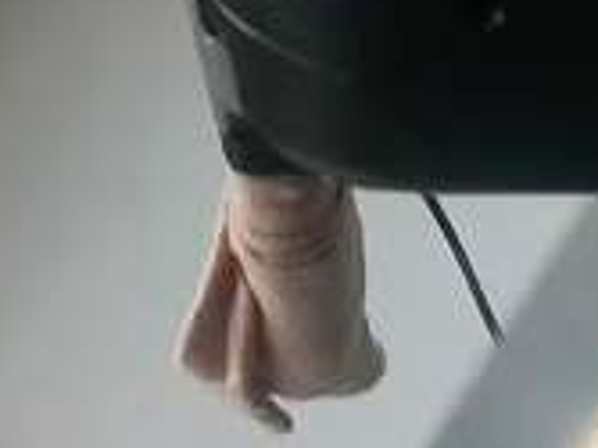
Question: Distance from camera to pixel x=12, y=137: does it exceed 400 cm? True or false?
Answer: False

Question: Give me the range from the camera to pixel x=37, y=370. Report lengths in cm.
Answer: Its depth is about 139.8 cm.

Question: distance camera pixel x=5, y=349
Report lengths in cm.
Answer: Roughly 143.5 cm from the viewpoint.

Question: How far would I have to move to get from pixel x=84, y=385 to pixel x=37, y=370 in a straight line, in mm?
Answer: Estimated: 74 mm.

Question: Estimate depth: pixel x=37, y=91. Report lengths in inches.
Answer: That's 64.5 in.

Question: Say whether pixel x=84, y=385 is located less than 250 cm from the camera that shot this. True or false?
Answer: True

